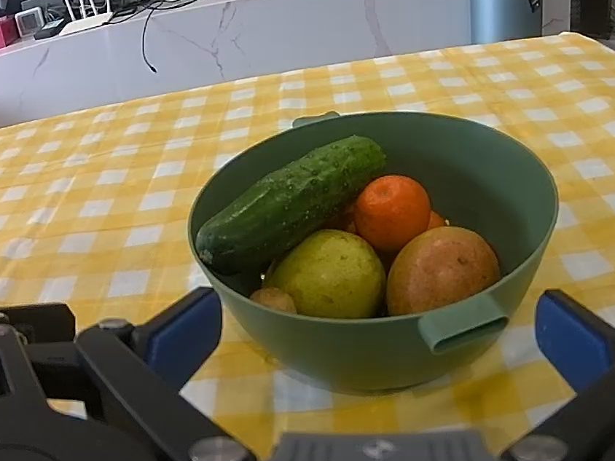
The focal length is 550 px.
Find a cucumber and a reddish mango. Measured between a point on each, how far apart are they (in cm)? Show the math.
Cucumber: pixel (290, 203), depth ≈ 27.2 cm
Reddish mango: pixel (443, 269), depth ≈ 26.2 cm
Difference in the image plane ≈ 8.2 cm
Depth difference = 27.2 - 26.2 = 1.0 cm
Total distance = √(difference in the image plane² + depth difference²) = √(8.2² + 1.0²) = 8.3 cm
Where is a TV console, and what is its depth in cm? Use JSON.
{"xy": [243, 25], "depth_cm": 176.1}
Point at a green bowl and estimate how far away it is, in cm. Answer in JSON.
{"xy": [388, 351], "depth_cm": 21.6}
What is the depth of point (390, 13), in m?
1.834
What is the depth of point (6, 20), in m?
1.732
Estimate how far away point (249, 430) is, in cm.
24.6
